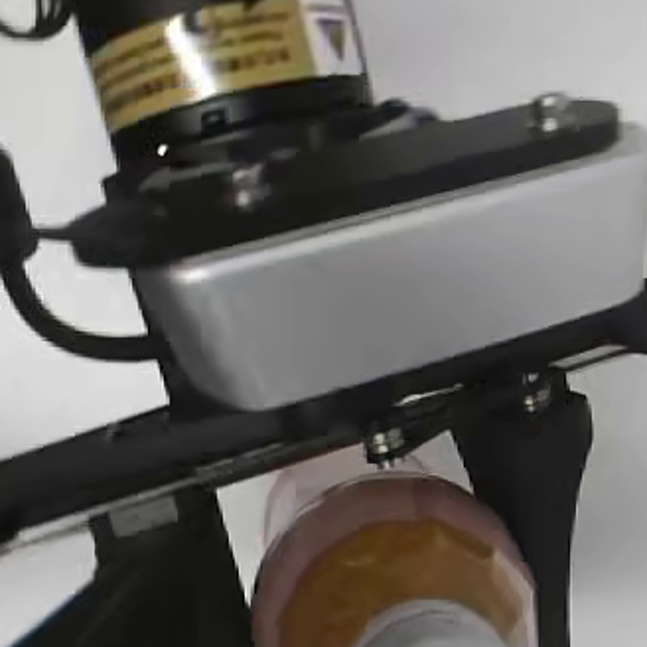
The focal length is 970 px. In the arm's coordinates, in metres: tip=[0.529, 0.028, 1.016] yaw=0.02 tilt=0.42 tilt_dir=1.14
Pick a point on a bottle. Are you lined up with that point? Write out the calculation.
Bottle: at (395, 622)
Spot straight below the gripper: (367, 504)
Error right in the image ≈ 0.000 m
Error up in the image ≈ -0.014 m
Image right, in the arm's axes = (cos(yaw), sin(yaw)) = (cos(0.02), sin(0.02)) = (1.000, 0.020)
Image up, in the arm's axes = (-sin(yaw), cos(yaw)) = (-0.020, 1.000)
Move = error right × image right + error up × image up = 0.000 × (1.000, 0.020) + (-0.014) × (-0.020, 1.000) = (0.000, -0.014) m
Target = tip + move = (0.529, 0.028) + (0.000, -0.014) = (0.529, 0.014) m
Length of the move = √(0.000² + (-0.014)²) = 0.014 m
Lined up (within 0.02 m)? 0.014 < 0.02, so yes
